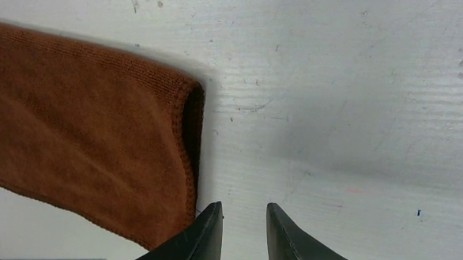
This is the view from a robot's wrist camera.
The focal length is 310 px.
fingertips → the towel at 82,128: 13 cm
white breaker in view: NO
